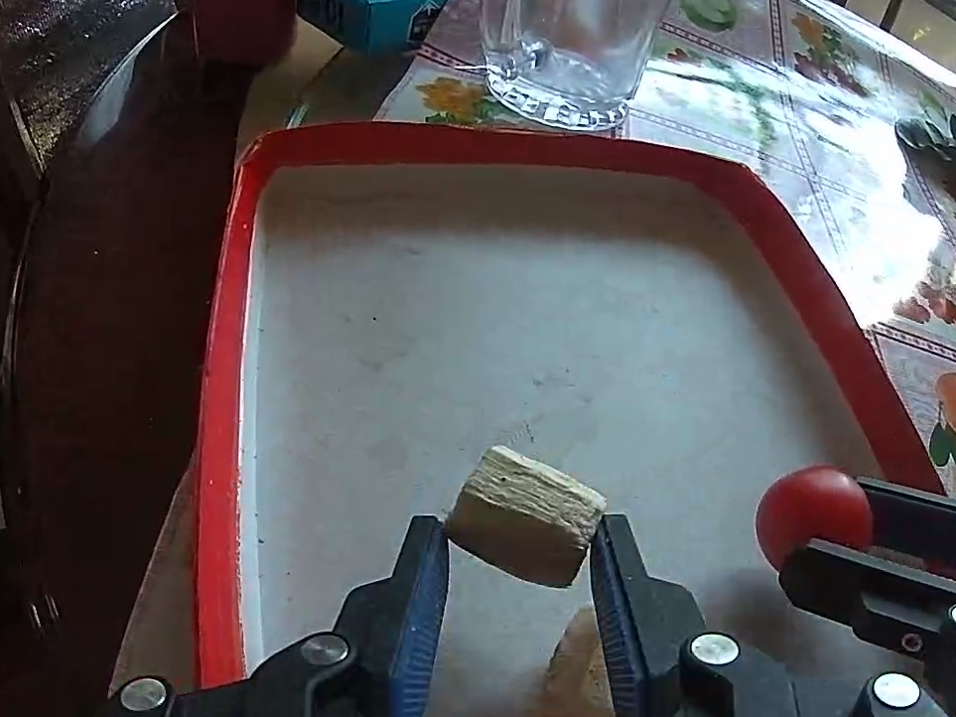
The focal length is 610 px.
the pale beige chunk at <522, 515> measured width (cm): 2.6
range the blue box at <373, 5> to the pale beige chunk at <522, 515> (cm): 28.2
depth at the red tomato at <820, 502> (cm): 13.9
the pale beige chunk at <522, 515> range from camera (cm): 11.2
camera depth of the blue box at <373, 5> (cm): 27.2
